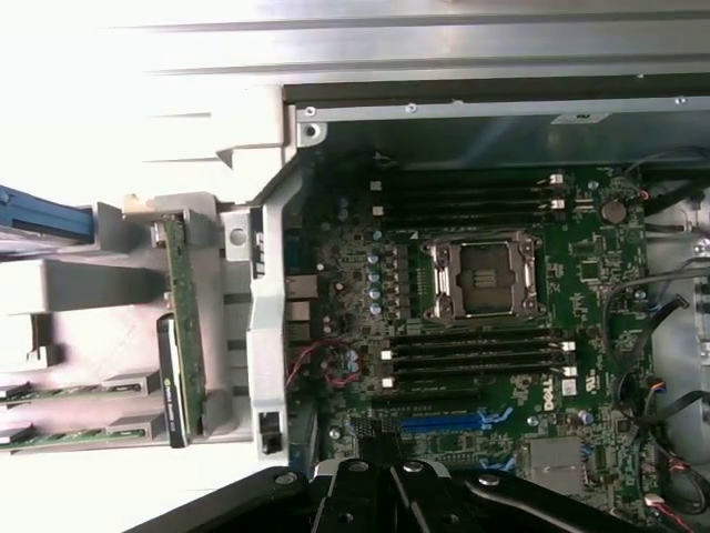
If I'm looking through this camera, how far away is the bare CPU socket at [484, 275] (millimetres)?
361 mm
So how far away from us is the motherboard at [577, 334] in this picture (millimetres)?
365 mm
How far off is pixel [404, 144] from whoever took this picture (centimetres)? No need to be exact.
30 cm
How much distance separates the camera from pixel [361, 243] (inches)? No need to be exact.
14 in
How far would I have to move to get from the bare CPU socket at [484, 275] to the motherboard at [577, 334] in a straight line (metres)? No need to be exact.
0.09 m
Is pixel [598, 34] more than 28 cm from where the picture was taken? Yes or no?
yes
